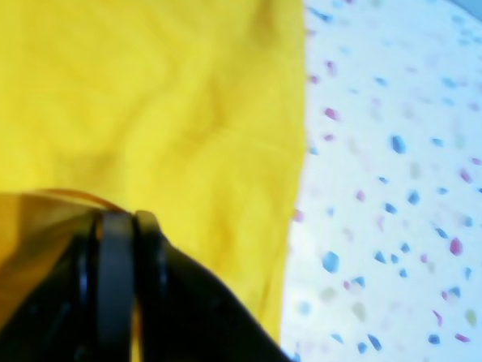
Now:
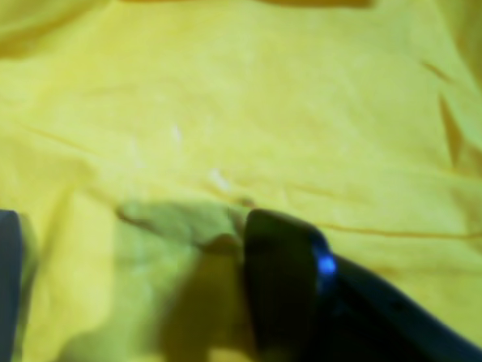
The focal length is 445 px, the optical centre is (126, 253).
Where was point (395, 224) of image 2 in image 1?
out of view
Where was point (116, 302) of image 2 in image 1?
out of view
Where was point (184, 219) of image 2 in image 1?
out of view
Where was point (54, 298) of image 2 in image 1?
out of view
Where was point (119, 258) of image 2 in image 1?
out of view
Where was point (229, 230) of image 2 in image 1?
out of view
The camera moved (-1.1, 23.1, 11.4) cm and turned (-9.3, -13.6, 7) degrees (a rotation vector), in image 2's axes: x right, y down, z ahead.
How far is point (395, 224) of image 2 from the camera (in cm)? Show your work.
Match in image 1: out of view, so can't triangulate
Estimated depth ≈ 12.5 cm
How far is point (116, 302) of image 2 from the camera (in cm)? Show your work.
Match in image 1: out of view, so can't triangulate
Estimated depth ≈ 11.4 cm
